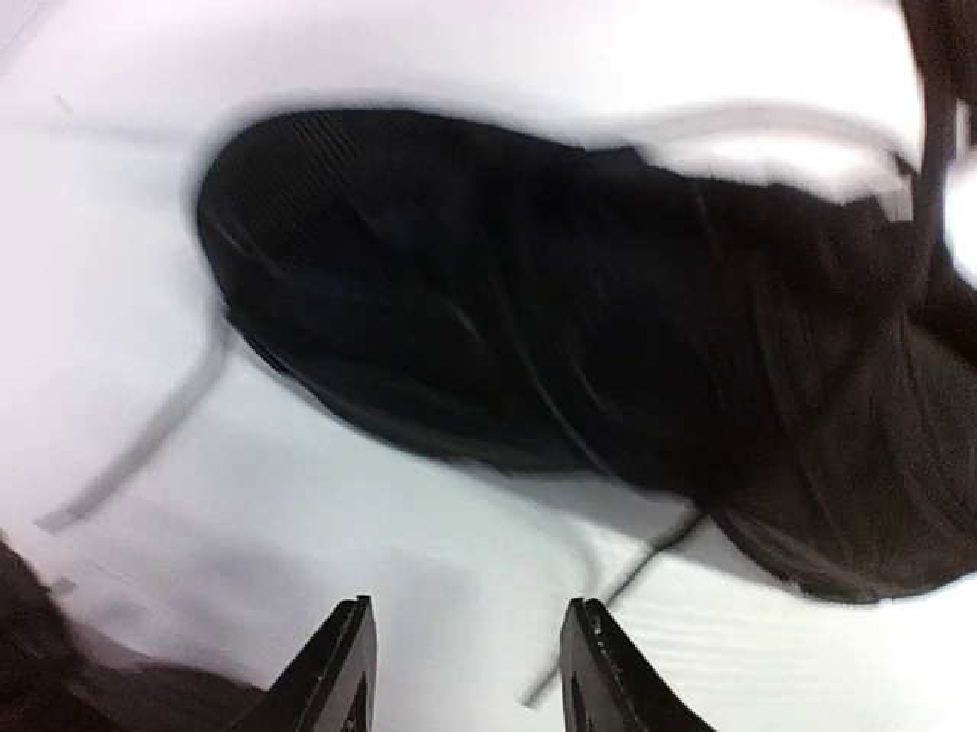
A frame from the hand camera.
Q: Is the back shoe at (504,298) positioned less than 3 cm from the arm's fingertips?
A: No.
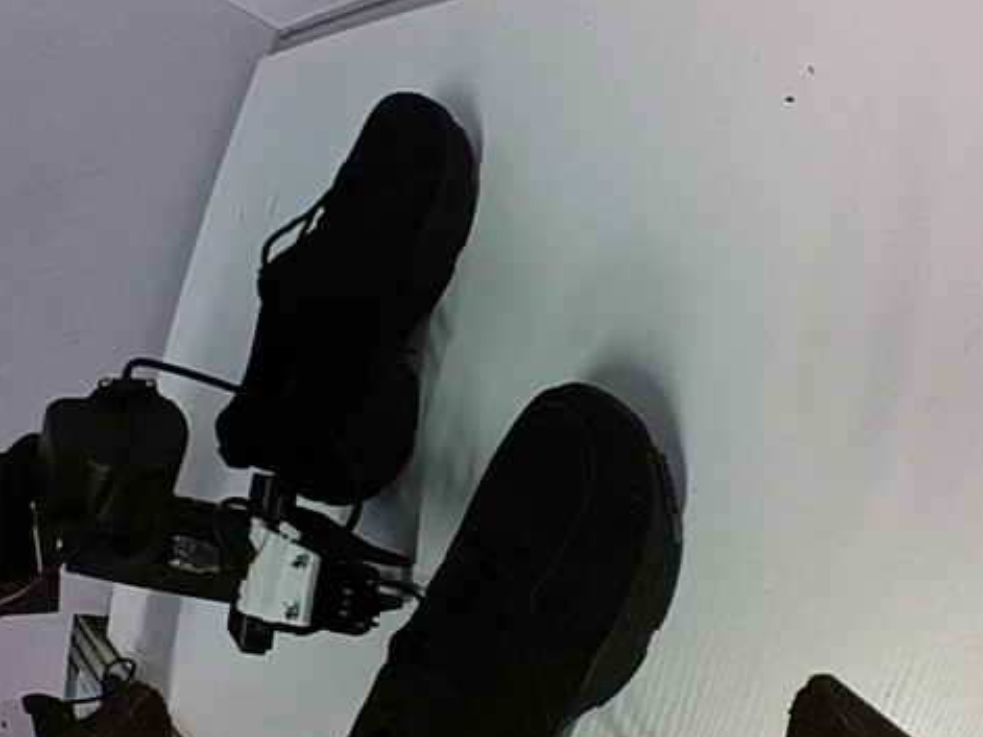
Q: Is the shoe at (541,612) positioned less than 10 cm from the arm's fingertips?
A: No.
